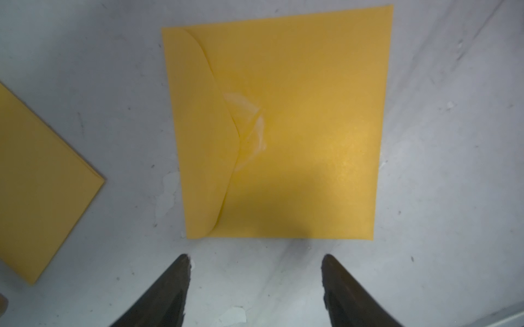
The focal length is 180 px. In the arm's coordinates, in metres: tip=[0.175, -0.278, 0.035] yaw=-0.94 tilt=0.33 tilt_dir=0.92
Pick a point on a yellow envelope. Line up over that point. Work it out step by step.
Yellow envelope: pixel (277, 85)
Spot straight below the gripper: (260, 244)
Gap right in the image ≈ 0.009 m
Gap up in the image ≈ 0.085 m
Image right, in the arm's axes = (cos(yaw), sin(yaw)) = (cos(-0.94), sin(-0.94)) = (0.590, -0.808)
Image up, in the arm's axes = (-sin(yaw), cos(yaw)) = (0.808, 0.590)
Move = gap right × image right + gap up × image up = 0.009 × (0.590, -0.808) + 0.085 × (0.808, 0.590) = (0.074, 0.043) m
New position = tip + move = (0.175, -0.278) + (0.074, 0.043) = (0.249, -0.235) m
Distance to move = √(0.074² + 0.043²) = 0.086 m
Lined up already (within 0.02 m)? 0.086 ≥ 0.02, so no
